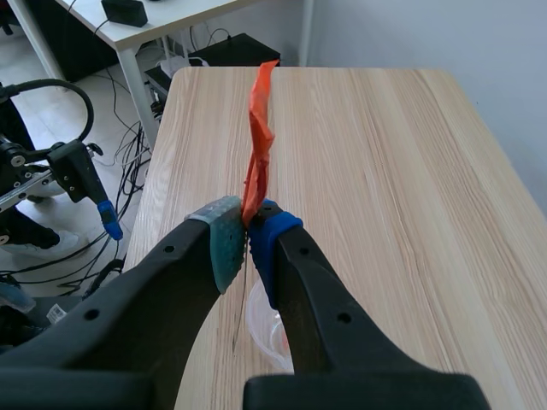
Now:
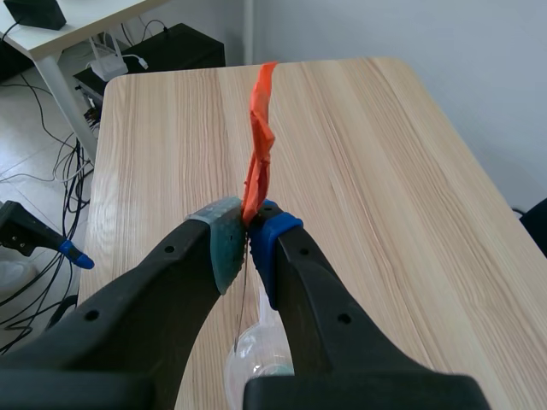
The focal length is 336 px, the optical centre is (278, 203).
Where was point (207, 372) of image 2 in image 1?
[231, 317]
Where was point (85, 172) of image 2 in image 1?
[142, 159]
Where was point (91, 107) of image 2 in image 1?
[156, 100]
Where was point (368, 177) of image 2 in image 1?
[401, 172]
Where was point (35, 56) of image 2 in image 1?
[119, 47]
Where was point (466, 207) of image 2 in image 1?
[496, 210]
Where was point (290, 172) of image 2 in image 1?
[327, 161]
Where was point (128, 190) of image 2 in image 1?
[182, 160]
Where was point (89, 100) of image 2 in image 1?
[154, 94]
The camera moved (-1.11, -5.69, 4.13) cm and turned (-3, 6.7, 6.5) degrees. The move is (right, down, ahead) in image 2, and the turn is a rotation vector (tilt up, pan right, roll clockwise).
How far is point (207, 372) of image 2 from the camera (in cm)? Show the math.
Same point in image 1: (231, 317)
Lens distortion: small
Corrected for the turn = (231, 317) rotated by (3, -6.7, -6.5) degrees = (204, 307)
Disparity in y = 307 - 372 = -65 px
Pixels from centre = 307 - 203 = 104 px
Depth = (focal length × move down - pixels from centre × move ahead) / disparity = (336 × (-5.69) - 104 × 4.13) / (-65) = (-1911.84 - 429.52) / (-65) = -2341.36 / (-65) = 36.0 cm
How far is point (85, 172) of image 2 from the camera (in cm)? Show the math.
Same point in image 1: (142, 159)
Lens distortion: small
Corrected for the turn = (142, 159) rotated by (3, -6.7, -6.5) degrees = (87, 157)
Disparity in y = 157 - 172 = -15 px
Pixels from centre = 157 - 203 = -46 px
Depth = (focal length × move down - pixels from centre × move ahead) / disparity = (336 × (-5.69) - (-46) × 4.13) / (-15) = (-1911.84 - (-189.98)) / (-15) = -1721.86 / (-15) = 114.8 cm
